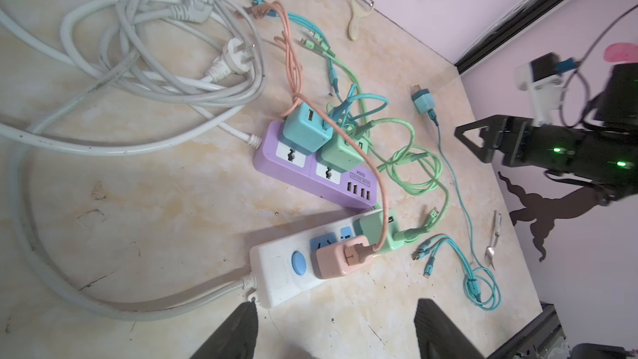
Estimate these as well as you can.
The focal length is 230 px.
In a top-to-bottom list of what's in the photo, would the purple power strip located at x=280, y=162 be placed after the white power strip located at x=273, y=262?
no
In pixel coordinates where y counts downward from the top row, which of the purple power strip located at x=280, y=162 or the white power strip located at x=273, y=262 has the larger y value?
the white power strip
